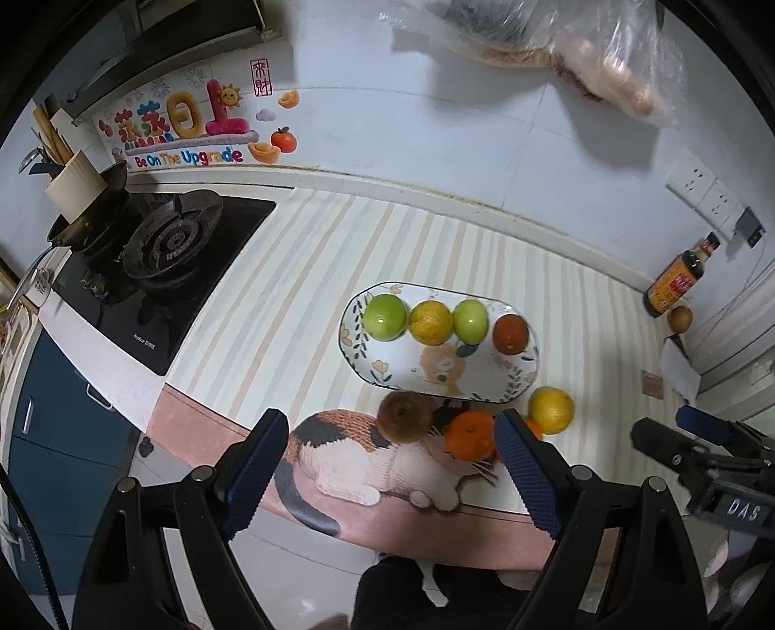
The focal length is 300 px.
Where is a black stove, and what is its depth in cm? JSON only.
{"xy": [184, 239], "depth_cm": 47.0}
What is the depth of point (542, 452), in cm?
8.1
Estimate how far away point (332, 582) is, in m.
0.80
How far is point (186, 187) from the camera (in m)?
0.60
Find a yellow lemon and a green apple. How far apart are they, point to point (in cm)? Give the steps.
Yellow lemon: at (550, 405), depth ~ 32.5 cm
Green apple: at (386, 311), depth ~ 37.0 cm
Difference in the image plane ~ 23.6 cm
Depth difference = 37.0 - 32.5 = 4.5 cm
Total distance = sqrt(difference in the image plane**2 + depth difference**2) = sqrt(23.6**2 + 4.5**2) = 24.0 cm
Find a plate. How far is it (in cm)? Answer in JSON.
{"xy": [453, 368], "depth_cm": 39.2}
